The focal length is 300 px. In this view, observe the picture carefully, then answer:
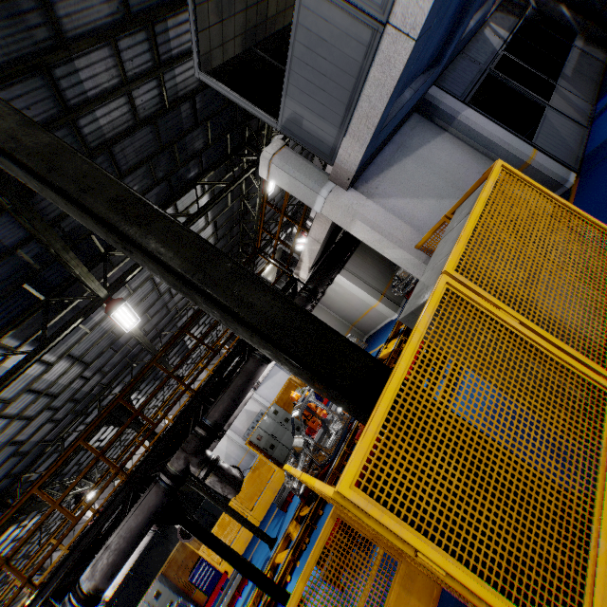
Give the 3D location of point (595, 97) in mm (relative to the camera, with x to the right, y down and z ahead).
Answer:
(8213, -5809, 8547)

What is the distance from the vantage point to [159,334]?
15609 mm

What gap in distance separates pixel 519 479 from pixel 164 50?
9.68 m

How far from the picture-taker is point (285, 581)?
23.3 ft

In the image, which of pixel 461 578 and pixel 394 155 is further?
pixel 394 155

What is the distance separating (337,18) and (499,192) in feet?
9.33

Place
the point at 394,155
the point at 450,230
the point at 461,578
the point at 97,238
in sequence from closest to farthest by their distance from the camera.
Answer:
the point at 461,578 → the point at 450,230 → the point at 394,155 → the point at 97,238

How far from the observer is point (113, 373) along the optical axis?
1412cm

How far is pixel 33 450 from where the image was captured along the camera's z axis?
12.0 metres

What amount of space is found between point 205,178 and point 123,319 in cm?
555

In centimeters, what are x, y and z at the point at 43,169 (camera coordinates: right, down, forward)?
(-222, -115, 259)

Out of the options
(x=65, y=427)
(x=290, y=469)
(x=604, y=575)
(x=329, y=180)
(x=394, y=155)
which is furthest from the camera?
(x=65, y=427)

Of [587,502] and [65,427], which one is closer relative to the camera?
[587,502]

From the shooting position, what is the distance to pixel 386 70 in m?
3.76

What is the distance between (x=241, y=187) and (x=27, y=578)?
44.1ft

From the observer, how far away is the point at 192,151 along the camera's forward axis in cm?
965

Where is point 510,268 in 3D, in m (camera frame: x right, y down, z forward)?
(2.16, -0.36, 3.17)

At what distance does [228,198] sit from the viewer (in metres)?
13.5

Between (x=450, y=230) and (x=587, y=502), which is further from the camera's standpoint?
(x=450, y=230)

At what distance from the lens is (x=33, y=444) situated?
11.9 m

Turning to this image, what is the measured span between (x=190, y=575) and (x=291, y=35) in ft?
54.9

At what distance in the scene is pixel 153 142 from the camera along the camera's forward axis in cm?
812

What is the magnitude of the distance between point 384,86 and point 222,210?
36.2 ft
